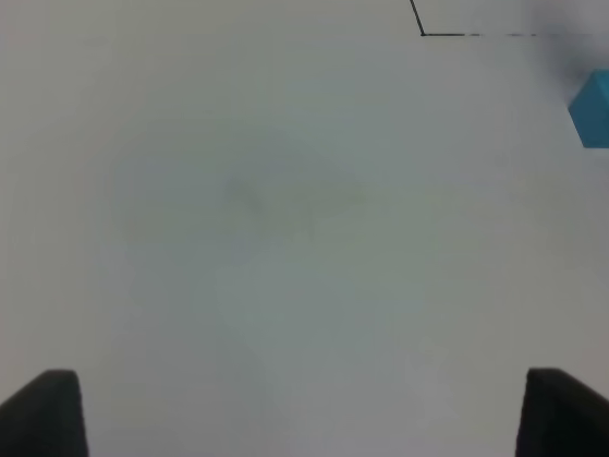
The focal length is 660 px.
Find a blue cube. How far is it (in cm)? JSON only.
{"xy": [604, 109], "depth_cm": 44.5}
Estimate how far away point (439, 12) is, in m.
0.548
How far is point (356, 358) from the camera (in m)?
0.358
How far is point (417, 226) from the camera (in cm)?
41.5
